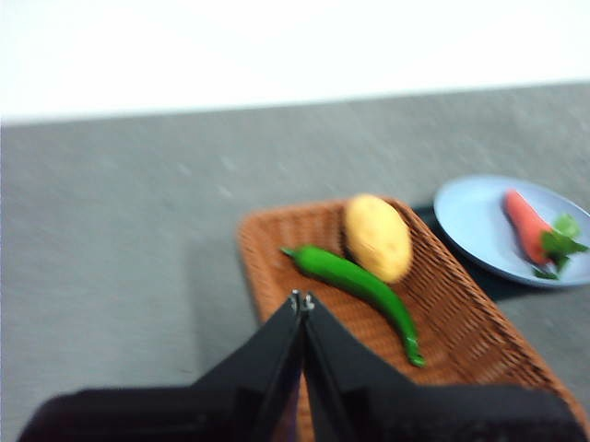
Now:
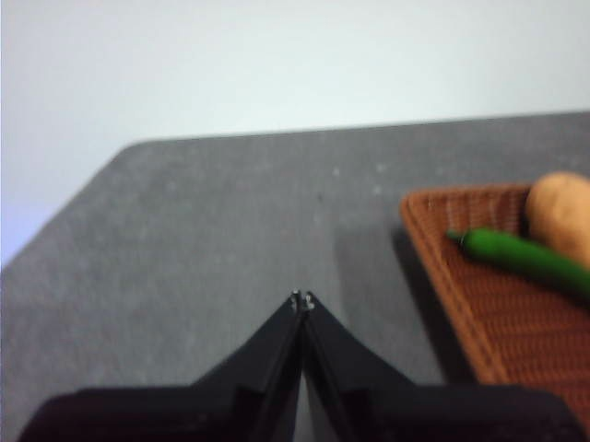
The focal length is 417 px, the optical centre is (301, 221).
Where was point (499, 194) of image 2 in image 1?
[320, 212]
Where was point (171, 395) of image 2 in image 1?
on the gripper
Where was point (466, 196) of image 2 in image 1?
[295, 215]
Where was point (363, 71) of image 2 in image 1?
[207, 57]
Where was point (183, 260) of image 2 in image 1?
[21, 296]
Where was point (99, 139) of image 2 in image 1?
out of view
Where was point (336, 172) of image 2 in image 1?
[184, 173]
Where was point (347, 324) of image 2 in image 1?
[195, 350]
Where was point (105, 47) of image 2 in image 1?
out of view
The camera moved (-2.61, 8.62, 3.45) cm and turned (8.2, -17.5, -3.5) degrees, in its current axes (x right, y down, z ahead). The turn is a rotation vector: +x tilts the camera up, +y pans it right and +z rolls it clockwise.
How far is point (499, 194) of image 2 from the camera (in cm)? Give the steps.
Match in image 1: (320, 212)
Lens distortion: small
With the camera's turn undone = (320, 212) rotated by (-8.2, 17.5, 3.5) degrees = (453, 279)
Shift in y = 279 - 194 = 85 px
Pixels from centre = 279 - 221 = 58 px
Depth = (focal length * move down - pixels from centre * move ahead) / shift = (417 * 8.62 - 58 * 3.45) / 85 = (3594.54 - 200.1) / 85 = 3394.44 / 85 = 39.9 cm
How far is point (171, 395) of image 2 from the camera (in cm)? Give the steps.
Match in image 1: it moves with the camera, so can't triangulate
Depth by eye ~ 5.6 cm
